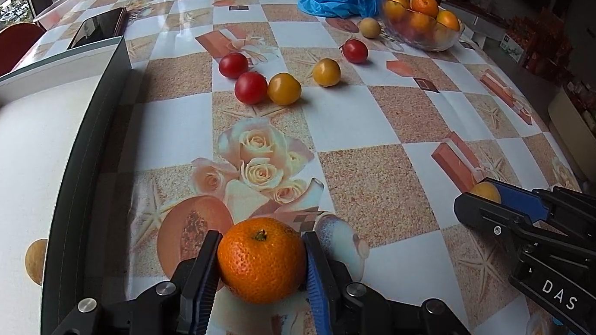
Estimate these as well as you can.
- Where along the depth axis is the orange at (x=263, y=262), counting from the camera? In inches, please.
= 3.6
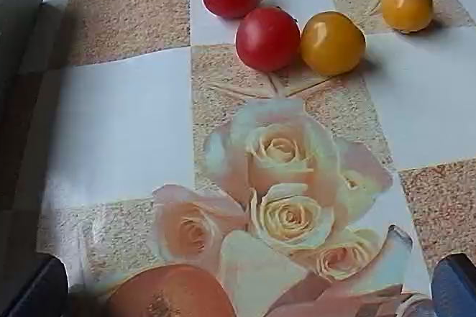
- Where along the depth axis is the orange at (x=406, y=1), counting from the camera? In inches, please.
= 6.5
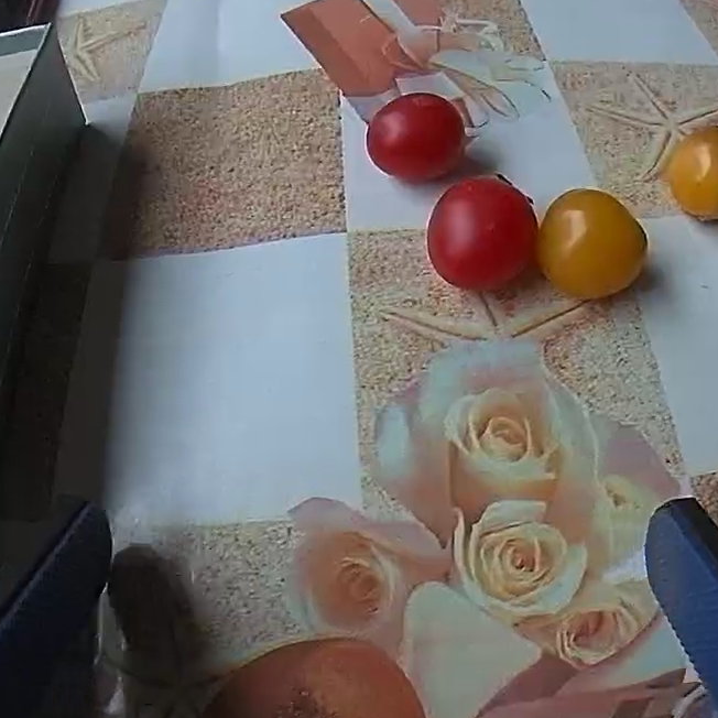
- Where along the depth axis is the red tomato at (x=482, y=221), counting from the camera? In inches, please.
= 5.3
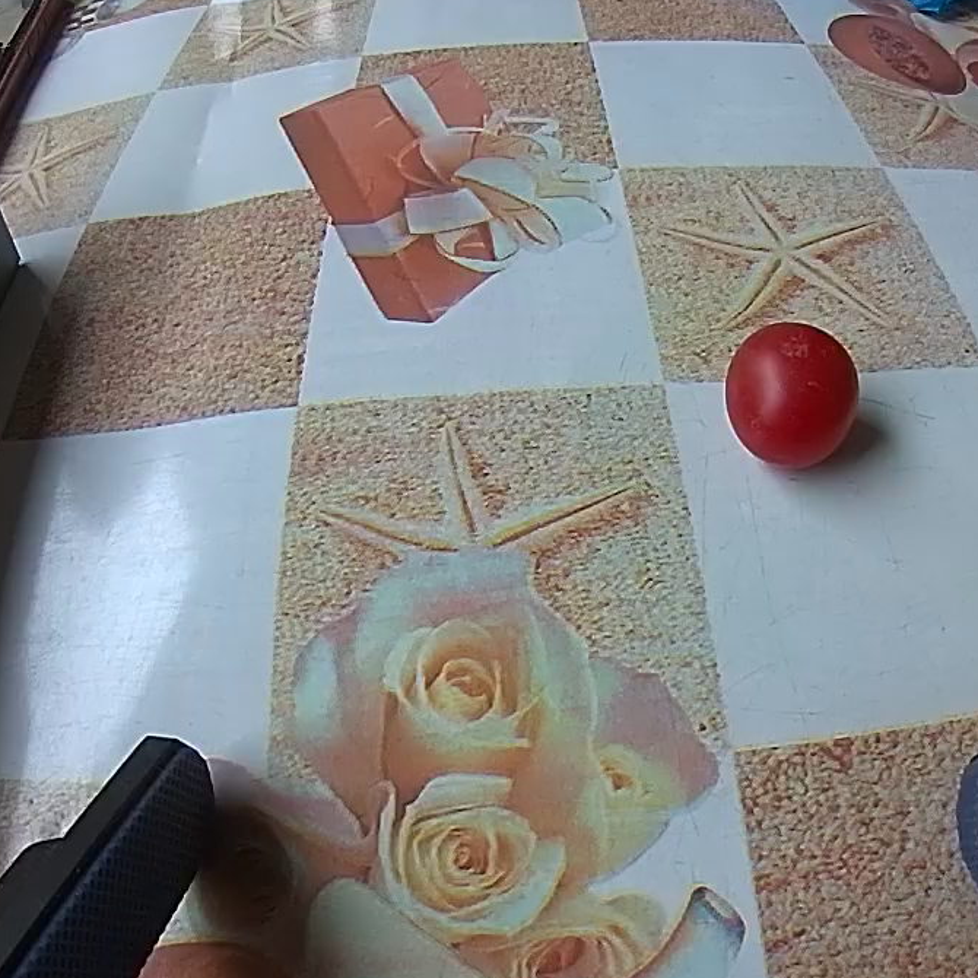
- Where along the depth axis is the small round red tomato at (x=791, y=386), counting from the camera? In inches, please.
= 5.3
